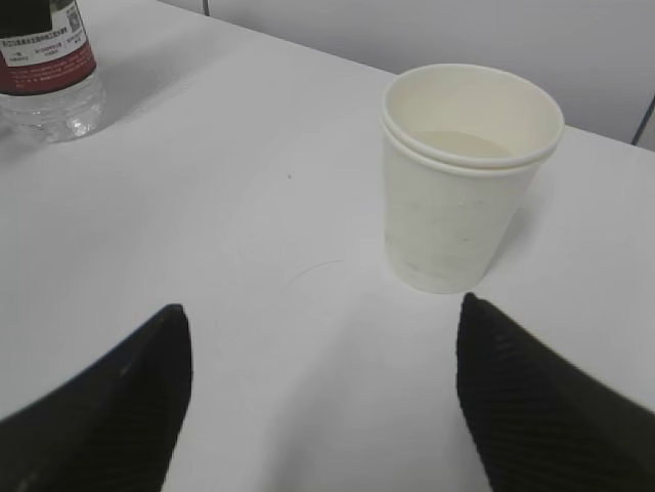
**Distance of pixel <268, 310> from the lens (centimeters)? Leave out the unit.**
23.8

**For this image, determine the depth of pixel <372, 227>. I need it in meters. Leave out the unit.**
0.282

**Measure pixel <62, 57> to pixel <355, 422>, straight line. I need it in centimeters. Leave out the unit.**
27.0

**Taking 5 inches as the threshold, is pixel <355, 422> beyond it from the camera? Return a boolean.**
True

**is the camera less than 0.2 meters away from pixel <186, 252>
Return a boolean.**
False

